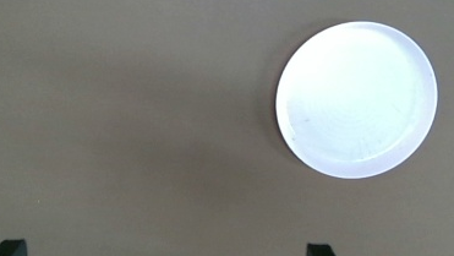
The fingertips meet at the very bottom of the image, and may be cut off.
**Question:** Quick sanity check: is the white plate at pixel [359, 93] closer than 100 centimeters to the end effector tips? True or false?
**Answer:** True

